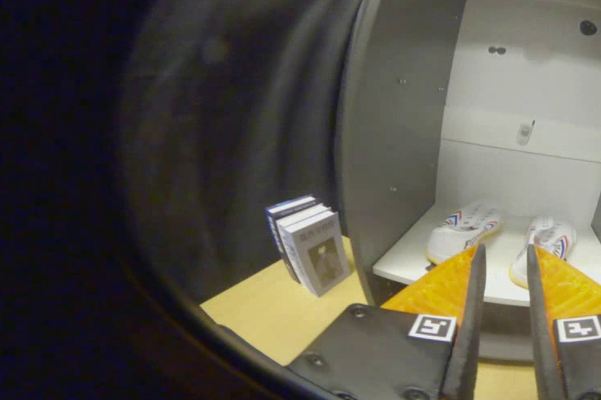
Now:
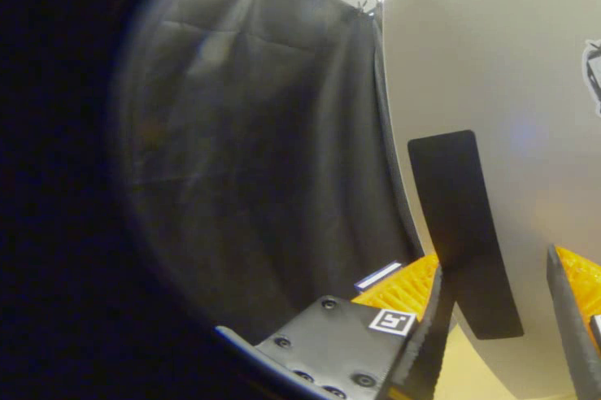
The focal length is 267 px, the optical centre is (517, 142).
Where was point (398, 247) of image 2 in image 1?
[321, 181]
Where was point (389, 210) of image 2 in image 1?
[323, 147]
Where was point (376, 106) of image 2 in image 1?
[347, 43]
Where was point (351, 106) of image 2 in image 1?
[324, 37]
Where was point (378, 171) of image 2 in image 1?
[326, 105]
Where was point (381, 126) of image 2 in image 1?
[345, 63]
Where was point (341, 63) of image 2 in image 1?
out of view
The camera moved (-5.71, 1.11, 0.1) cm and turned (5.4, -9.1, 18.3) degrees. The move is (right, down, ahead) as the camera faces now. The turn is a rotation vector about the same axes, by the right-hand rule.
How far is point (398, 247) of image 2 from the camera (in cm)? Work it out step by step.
Match in image 1: (321, 181)
Lens distortion: too large to triangulate
Depth ≈ 89.2 cm
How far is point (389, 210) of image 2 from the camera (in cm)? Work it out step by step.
Match in image 1: (323, 147)
Lens distortion: too large to triangulate
Depth ≈ 91.9 cm
